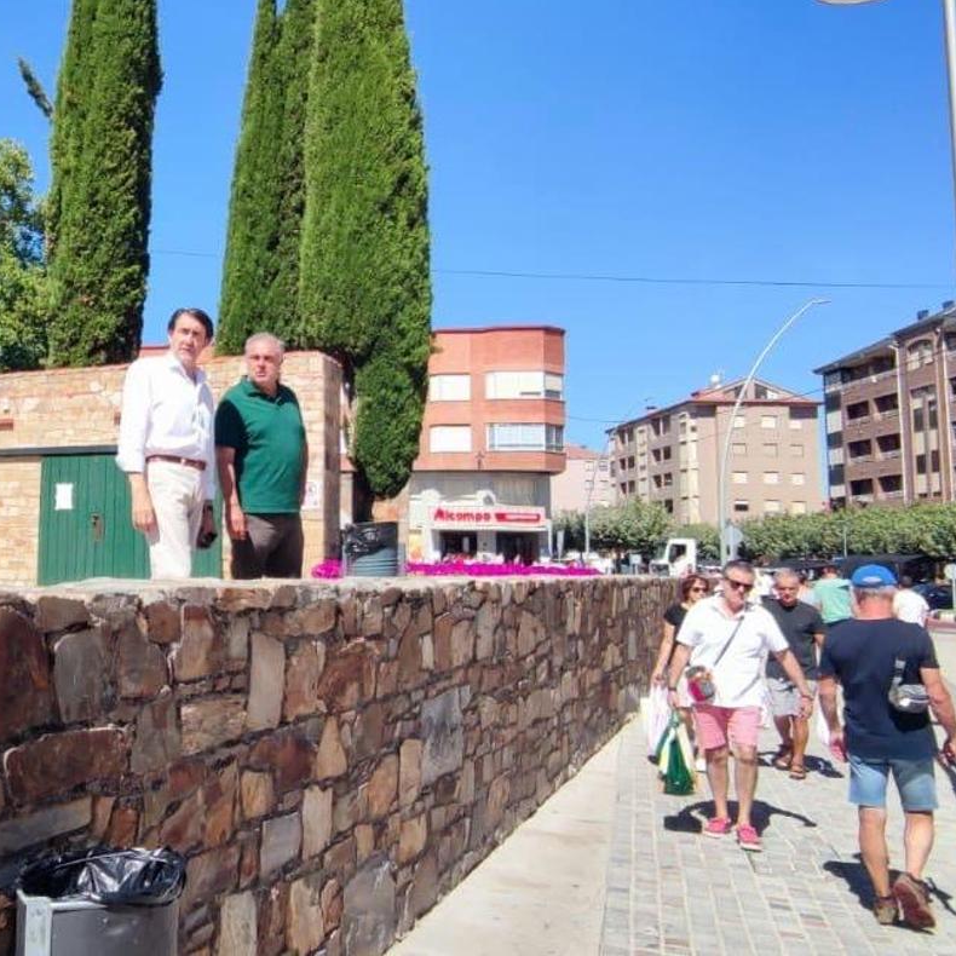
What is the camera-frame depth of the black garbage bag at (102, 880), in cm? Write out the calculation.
Edge pixels: (18, 878), (187, 878)
Real span parallel to the image plane ≈ 36.0 cm
Span in the image = 187 - 18 = 169 px
Focal length ≈ 1070 px
Distance = focal length * real span / span in the image = 1070 * 36.0 / 169 = 227.9 cm
